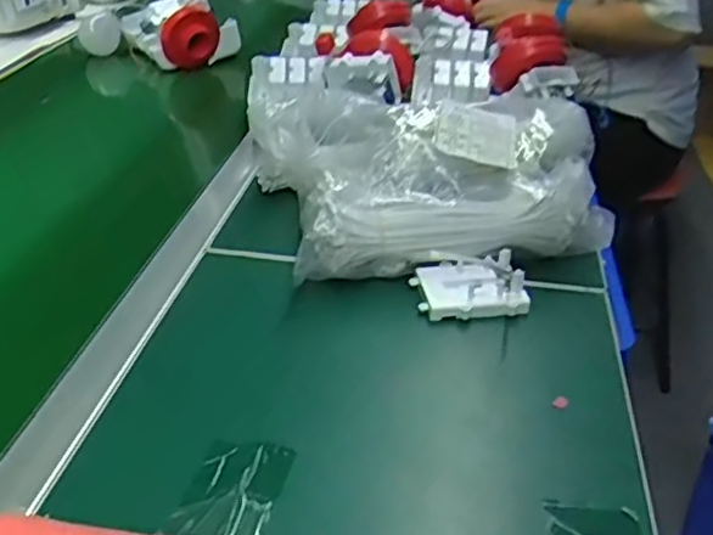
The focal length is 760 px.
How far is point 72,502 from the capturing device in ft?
2.76

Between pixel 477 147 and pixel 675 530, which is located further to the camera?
pixel 675 530

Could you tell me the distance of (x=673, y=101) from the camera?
3.884ft

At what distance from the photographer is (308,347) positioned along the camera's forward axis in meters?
0.71

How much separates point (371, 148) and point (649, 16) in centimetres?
73.7

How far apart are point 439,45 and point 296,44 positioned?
0.20m

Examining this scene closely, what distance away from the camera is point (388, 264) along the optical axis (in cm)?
64.0

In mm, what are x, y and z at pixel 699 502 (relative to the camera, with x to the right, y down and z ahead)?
(511, 352, 1127)

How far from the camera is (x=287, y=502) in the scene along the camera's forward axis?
2.507 ft

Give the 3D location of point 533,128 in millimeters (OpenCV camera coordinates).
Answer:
(166, -130, 706)

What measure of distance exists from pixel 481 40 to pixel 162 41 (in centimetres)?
45.9

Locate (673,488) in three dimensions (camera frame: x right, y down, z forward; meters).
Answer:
(0.665, 0.463, 1.584)

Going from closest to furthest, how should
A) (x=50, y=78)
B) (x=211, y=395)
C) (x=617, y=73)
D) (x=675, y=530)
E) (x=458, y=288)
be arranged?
(x=458, y=288) → (x=211, y=395) → (x=50, y=78) → (x=617, y=73) → (x=675, y=530)

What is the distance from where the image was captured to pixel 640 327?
5.134ft

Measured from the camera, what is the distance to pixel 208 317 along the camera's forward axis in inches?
29.75

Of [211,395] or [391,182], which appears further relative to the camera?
[211,395]

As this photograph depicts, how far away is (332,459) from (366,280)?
0.644ft

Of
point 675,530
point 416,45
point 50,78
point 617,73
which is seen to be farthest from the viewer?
point 675,530

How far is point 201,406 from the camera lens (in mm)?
790

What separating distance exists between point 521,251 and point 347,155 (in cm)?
18.1

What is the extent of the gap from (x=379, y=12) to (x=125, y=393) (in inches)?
23.04

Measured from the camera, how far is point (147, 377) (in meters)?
0.80

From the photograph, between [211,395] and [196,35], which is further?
[196,35]
